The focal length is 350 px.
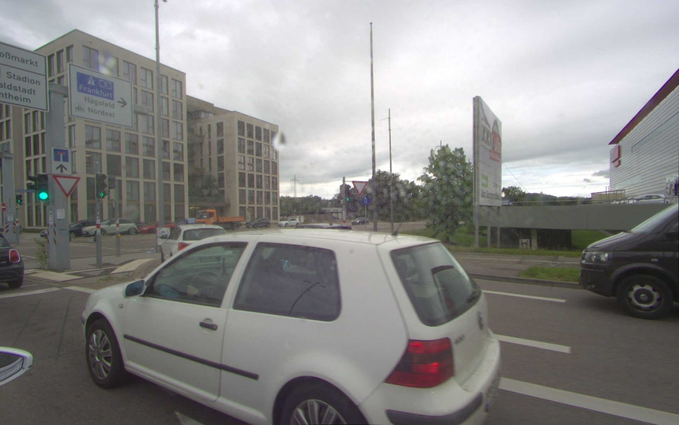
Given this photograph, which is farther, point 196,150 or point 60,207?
point 196,150

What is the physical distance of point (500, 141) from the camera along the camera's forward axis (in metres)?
17.5

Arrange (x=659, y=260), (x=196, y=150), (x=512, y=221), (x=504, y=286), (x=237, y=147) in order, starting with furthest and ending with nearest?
(x=196, y=150), (x=237, y=147), (x=512, y=221), (x=504, y=286), (x=659, y=260)

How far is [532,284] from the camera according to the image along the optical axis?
839 cm

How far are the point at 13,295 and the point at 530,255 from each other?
48.6 feet

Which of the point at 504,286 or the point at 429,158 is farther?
the point at 429,158

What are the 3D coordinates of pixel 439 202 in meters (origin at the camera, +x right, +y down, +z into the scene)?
(8.66, -1.39, 30.37)

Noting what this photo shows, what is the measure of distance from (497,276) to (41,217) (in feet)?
226

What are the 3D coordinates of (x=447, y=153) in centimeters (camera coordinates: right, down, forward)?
(961, -557, 3085)

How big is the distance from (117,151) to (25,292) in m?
52.9

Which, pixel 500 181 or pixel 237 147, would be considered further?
pixel 237 147

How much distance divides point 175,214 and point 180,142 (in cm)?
1217

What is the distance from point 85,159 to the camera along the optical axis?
48230 mm

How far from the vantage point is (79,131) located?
158ft

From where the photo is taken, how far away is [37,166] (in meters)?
54.5

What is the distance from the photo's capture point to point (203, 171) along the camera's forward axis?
77053 millimetres

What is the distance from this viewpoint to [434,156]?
31564 millimetres

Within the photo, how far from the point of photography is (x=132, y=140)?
188 ft

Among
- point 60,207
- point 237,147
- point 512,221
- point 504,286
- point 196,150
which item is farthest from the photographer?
point 196,150

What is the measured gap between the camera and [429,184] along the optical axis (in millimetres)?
29694

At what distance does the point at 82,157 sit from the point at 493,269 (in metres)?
56.0

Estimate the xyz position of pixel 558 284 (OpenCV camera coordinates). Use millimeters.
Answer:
(5073, 1469, 8045)

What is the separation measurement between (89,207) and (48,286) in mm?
49117
